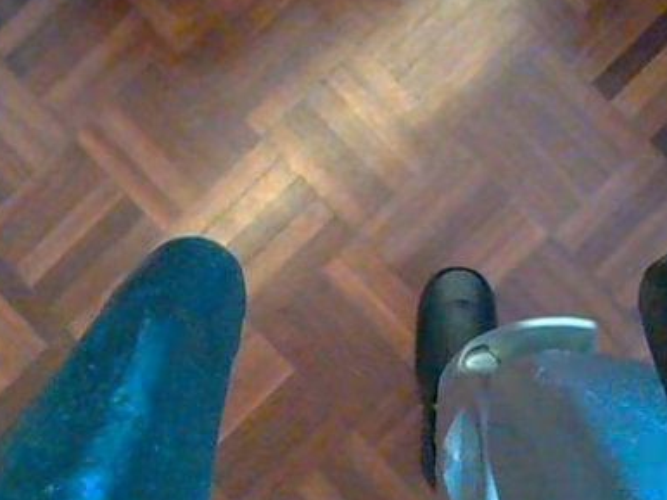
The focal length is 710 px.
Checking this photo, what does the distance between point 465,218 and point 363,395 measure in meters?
0.18

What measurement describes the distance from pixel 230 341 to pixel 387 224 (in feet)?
1.79

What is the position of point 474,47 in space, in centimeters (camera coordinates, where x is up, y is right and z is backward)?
(18.6, 12.9, -62.8)

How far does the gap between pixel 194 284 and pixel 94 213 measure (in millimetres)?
612

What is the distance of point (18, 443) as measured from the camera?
0.199ft

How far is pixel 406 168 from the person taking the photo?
63.1cm

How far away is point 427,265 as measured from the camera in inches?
24.63

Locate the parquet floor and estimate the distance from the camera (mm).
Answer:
(408,33), 635 mm

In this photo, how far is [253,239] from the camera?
64.4 centimetres

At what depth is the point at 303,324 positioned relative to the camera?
0.64m

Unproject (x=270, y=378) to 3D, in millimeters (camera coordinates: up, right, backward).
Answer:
(-115, -56, -637)

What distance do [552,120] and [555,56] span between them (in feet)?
0.20

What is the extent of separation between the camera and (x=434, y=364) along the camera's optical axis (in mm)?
571

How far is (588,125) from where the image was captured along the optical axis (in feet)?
2.01

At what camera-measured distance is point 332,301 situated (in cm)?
63.4
